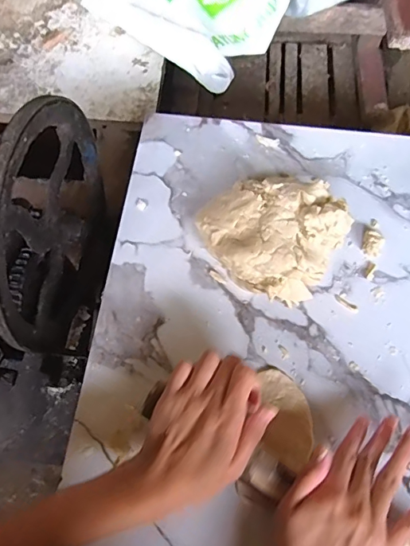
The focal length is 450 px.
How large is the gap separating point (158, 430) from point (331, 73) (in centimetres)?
100.8

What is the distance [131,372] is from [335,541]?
21.8 centimetres

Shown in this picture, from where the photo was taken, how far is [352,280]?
1.478 ft

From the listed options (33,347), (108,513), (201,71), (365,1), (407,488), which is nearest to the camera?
(108,513)

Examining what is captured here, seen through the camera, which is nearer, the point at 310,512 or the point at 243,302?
the point at 310,512

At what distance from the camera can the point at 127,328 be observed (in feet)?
1.439

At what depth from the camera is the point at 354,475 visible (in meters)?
0.340

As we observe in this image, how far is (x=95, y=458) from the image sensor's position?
0.392 m

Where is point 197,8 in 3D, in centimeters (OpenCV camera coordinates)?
(-1.4, -47.9, 81.8)

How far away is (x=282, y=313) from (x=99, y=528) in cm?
24.1

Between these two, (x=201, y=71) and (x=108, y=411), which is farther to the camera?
(x=201, y=71)

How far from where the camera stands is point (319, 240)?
1.310 ft

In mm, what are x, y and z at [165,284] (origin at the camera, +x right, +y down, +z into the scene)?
(-40, 12, 456)

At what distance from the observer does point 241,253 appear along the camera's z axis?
1.322 ft

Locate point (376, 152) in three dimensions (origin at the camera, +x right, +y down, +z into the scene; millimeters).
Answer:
(196, -138, 511)

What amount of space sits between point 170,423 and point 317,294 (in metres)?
0.196

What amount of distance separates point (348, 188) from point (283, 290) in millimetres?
156

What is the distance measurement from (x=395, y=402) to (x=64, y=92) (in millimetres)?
759

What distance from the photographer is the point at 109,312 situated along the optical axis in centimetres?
44.5

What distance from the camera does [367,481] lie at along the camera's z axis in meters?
0.336

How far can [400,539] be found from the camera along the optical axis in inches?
12.43

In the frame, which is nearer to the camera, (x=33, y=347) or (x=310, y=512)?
(x=310, y=512)

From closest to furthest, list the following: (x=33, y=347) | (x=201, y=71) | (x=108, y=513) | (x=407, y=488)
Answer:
(x=108, y=513) → (x=407, y=488) → (x=33, y=347) → (x=201, y=71)
